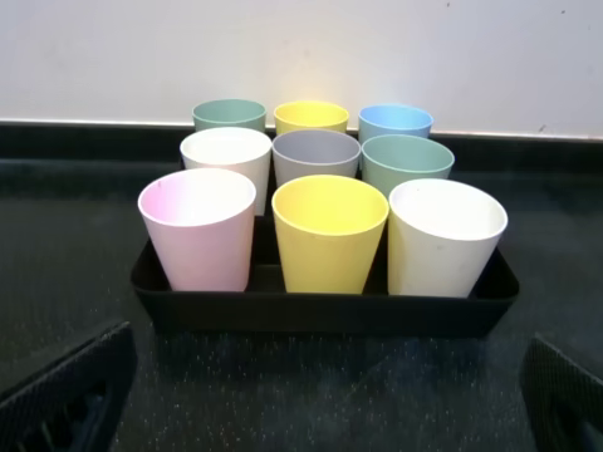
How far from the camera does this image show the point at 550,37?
1.379ft

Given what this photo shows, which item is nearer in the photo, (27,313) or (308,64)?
(27,313)

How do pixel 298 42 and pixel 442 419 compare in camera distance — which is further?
pixel 298 42

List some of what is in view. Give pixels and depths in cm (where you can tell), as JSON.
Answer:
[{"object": "yellow cup", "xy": [329, 231]}, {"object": "pink cup", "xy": [202, 229], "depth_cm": 24.6}, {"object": "cream cup", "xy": [445, 235]}, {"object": "tray", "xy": [317, 309], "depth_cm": 26.5}]

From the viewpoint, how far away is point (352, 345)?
0.274m

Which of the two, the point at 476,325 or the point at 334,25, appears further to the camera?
the point at 334,25

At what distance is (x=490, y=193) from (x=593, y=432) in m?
0.417

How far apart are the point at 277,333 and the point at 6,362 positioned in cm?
17.2

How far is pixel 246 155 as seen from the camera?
0.365 m

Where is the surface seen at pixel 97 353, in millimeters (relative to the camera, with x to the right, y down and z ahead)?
(-41, 25, 81)

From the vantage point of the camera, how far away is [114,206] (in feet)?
1.346

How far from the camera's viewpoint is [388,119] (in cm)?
42.5

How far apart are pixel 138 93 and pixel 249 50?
0.133 m

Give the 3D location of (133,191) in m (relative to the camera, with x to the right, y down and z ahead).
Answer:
(-0.177, -0.037, 0.433)

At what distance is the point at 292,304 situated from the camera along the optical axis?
0.862 feet

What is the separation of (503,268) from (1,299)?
1.205 ft

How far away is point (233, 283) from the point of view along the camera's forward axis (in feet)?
0.938

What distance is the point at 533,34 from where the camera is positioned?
420mm
